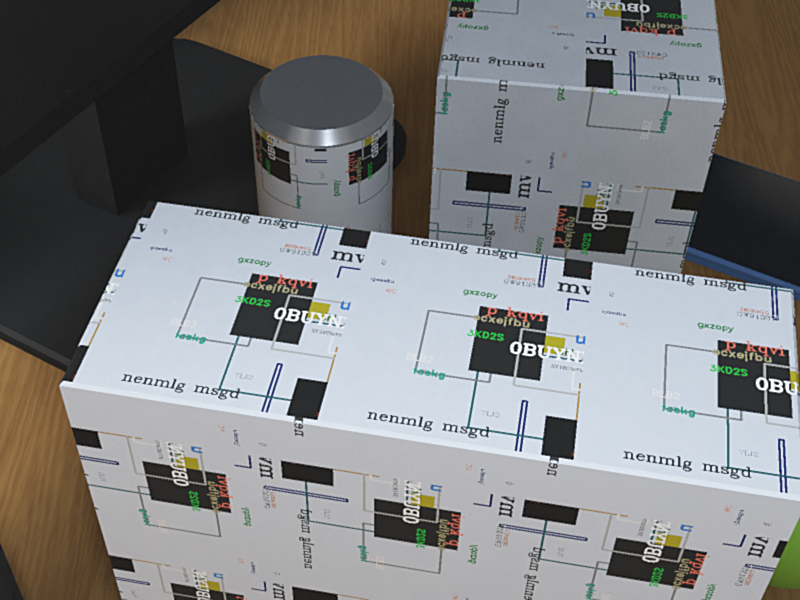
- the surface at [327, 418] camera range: 10in
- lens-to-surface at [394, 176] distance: 24in
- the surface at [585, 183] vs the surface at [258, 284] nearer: The surface at [258, 284]
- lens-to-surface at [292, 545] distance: 11in
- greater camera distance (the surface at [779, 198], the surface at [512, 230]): The surface at [779, 198]
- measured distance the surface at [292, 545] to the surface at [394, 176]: 14in
